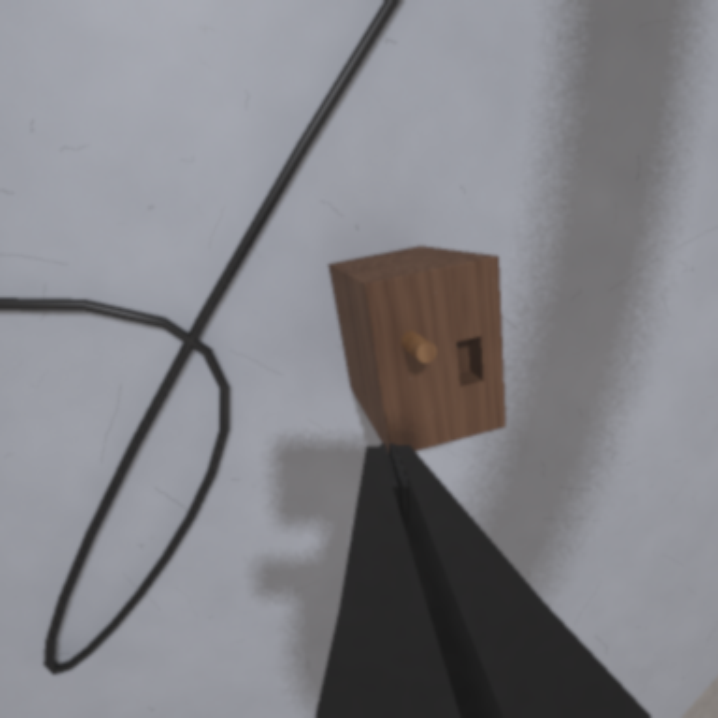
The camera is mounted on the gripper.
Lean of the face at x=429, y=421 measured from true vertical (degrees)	90
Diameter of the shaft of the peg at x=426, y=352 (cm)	0.7
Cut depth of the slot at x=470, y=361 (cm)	1.1
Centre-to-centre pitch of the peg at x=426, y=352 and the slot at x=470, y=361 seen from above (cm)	2.5
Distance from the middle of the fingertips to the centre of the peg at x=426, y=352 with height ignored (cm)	3.1
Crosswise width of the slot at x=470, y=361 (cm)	1.0
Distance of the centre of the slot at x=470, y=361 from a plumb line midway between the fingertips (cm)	4.6
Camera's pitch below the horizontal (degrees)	67
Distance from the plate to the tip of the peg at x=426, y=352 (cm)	1.5
